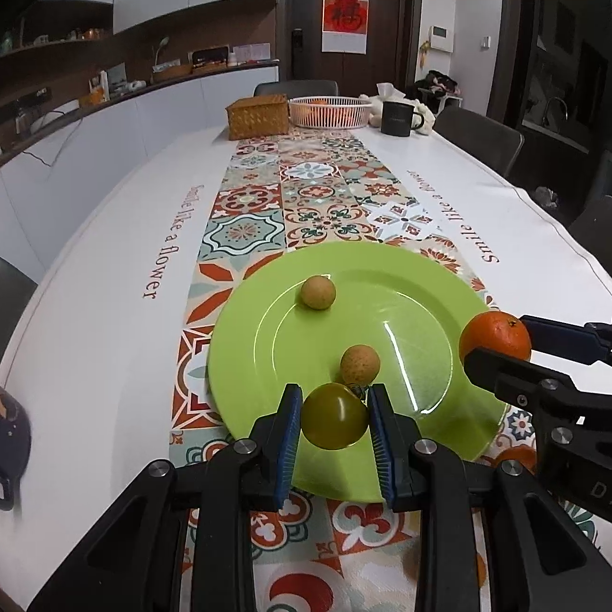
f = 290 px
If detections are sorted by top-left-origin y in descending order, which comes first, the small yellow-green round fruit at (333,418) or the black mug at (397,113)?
the small yellow-green round fruit

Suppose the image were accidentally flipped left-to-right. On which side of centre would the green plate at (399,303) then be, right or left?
left

